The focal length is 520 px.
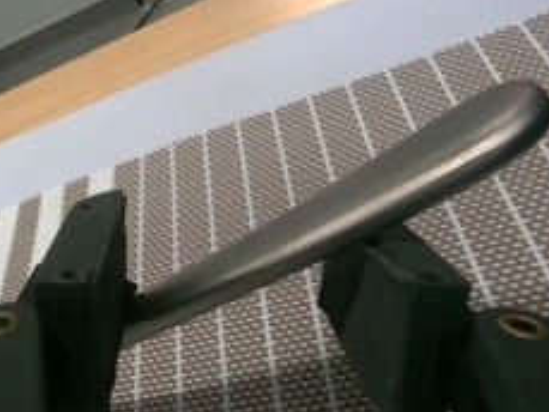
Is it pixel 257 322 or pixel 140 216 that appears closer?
pixel 257 322

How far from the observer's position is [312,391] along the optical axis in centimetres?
12.7

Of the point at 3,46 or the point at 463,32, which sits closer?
the point at 463,32

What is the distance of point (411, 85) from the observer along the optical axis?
174 mm

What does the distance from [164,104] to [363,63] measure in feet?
0.256

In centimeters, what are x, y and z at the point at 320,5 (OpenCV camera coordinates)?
(2.0, -9.1, 24.3)

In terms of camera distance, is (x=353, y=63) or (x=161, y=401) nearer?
(x=161, y=401)

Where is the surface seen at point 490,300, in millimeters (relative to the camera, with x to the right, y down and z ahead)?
(48, 22, 130)

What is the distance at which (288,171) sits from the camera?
168 mm

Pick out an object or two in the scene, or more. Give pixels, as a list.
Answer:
- knife [344,211]

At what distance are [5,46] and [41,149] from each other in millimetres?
1717

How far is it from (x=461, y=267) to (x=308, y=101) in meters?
0.077

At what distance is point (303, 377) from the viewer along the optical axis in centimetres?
12.9

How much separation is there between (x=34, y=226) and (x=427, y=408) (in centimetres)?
16.1

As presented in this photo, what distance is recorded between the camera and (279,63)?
0.656ft

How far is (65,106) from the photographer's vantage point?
0.889 feet

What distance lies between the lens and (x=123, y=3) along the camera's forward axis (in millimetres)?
1604

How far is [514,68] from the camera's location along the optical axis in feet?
0.544
